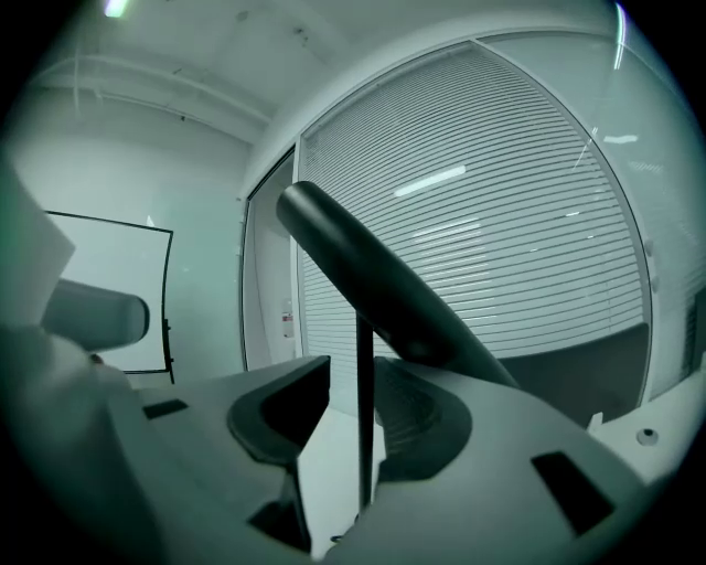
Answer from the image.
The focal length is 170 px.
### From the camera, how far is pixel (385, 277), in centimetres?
Pixel (385, 277) sits about 9.8 cm away.

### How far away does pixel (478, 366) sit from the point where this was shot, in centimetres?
Roughly 7.8 cm from the viewpoint.

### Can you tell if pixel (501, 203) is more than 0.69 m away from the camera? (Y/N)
N.

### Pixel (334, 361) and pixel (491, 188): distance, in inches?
The distance is about 31.2 in.

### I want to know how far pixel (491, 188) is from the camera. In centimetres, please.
Maybe 35.5 cm.

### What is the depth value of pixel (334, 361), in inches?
That's 24.6 in.

